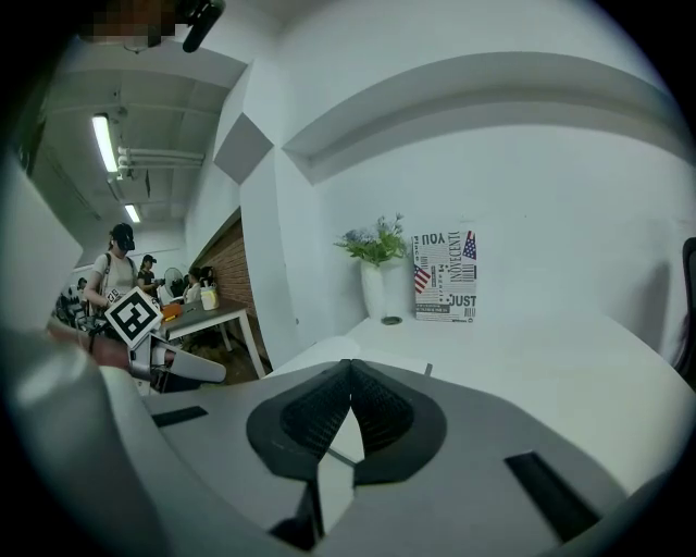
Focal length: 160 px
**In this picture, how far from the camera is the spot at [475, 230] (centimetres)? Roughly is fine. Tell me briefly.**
Maybe 39 centimetres.

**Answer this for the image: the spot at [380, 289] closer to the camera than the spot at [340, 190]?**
Yes

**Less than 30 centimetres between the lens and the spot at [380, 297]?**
No

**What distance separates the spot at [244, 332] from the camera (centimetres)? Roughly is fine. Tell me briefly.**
Maybe 105 centimetres.

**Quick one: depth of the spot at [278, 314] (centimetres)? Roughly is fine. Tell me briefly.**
Somewhere near 70 centimetres.

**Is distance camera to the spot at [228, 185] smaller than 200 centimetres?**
Yes

